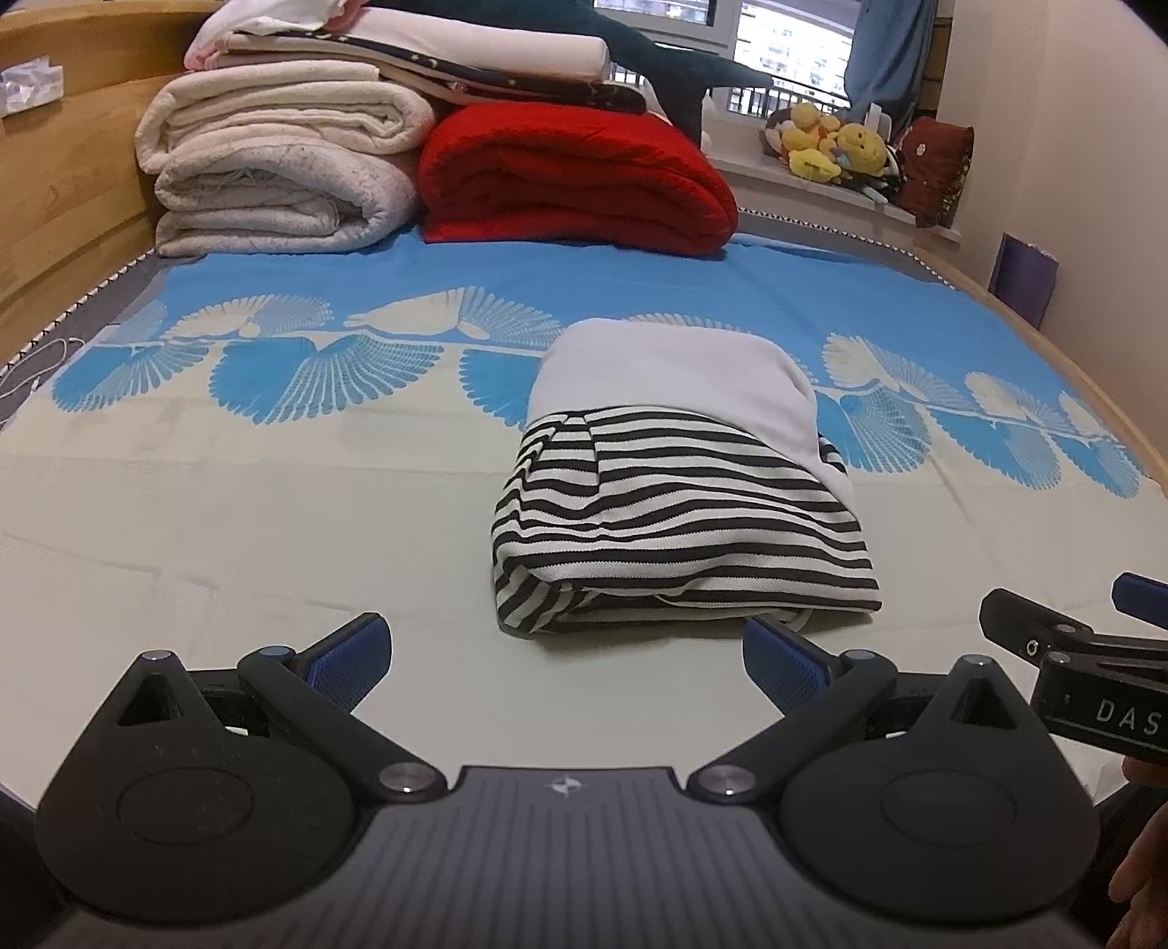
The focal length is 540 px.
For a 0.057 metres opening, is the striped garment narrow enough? no
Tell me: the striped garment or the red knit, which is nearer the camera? Looks like the striped garment.
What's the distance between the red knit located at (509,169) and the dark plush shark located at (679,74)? Approximately 0.430 metres.
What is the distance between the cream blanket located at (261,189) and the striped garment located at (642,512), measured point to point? The distance is about 0.914 metres.
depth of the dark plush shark Close to 0.816 metres.
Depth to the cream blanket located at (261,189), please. It's roughly 0.735 metres from the lens.
